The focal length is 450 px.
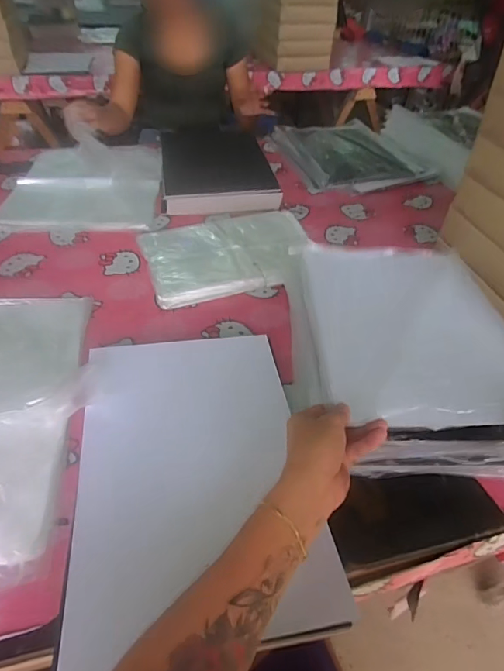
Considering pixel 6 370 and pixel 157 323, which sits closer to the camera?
pixel 6 370

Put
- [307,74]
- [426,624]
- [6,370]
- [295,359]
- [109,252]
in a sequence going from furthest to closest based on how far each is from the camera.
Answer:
1. [307,74]
2. [426,624]
3. [109,252]
4. [295,359]
5. [6,370]

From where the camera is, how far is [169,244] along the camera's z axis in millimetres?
863

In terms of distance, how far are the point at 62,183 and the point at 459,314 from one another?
93.6 centimetres

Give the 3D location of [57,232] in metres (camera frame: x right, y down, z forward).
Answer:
(-0.403, -0.213, 0.923)

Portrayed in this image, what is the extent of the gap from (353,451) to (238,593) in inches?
7.07

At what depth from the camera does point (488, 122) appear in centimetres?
69.1

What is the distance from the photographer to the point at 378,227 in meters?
1.010

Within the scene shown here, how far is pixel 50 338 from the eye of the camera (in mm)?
647

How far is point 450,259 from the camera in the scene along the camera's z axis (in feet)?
2.441

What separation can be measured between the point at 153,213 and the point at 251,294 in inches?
14.03

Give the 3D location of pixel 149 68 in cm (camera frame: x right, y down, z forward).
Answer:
(-36.0, -93.6, 156.0)

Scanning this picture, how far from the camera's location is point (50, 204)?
3.309ft

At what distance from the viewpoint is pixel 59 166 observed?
115.1 centimetres

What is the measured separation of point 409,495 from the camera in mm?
521

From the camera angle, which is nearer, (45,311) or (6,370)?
(6,370)

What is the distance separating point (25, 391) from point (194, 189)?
1154mm

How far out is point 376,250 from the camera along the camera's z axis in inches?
30.54

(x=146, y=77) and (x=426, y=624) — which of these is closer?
(x=426, y=624)

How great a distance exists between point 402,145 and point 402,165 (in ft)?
0.374

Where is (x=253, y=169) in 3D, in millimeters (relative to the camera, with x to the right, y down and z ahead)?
(7, -570, 1526)

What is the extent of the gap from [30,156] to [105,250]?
1.881ft

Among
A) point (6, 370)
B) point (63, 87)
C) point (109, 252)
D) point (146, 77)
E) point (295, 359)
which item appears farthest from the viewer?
point (63, 87)
